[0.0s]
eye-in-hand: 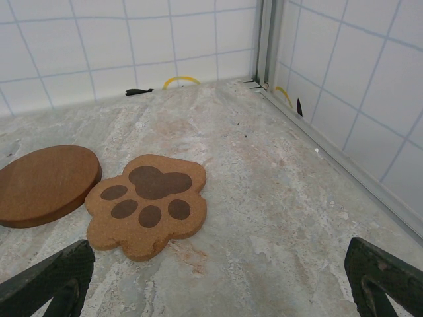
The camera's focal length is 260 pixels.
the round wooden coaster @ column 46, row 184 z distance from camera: 10.1 inches
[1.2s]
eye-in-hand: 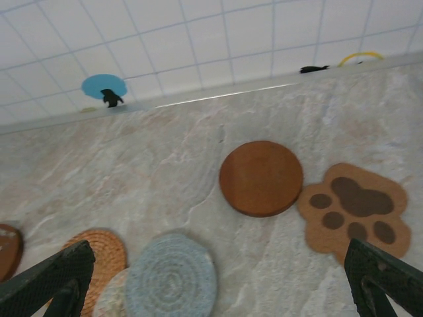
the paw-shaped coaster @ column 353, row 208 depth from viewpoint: 11.5 inches
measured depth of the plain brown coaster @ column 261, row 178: 13.1 inches
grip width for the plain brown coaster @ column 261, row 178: 4.2 inches
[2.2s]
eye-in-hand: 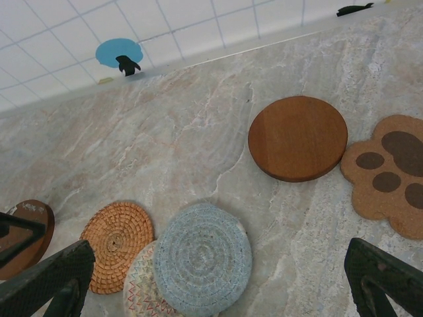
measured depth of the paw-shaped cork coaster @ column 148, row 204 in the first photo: 9.5 inches
